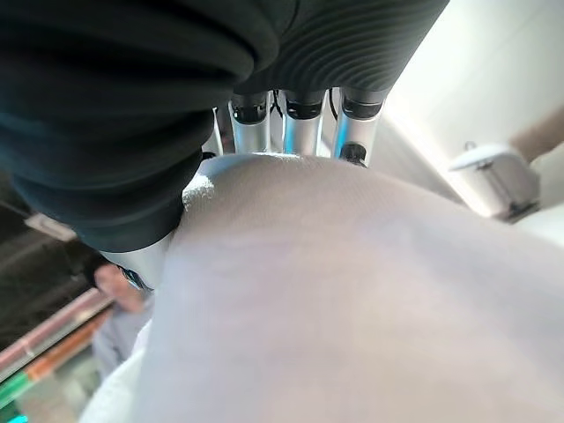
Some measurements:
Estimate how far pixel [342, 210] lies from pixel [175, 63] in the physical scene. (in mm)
66 millimetres
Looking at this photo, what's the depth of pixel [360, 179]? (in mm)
101 millimetres
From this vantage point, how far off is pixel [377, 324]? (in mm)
77 millimetres
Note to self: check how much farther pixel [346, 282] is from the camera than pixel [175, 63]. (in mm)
31 millimetres
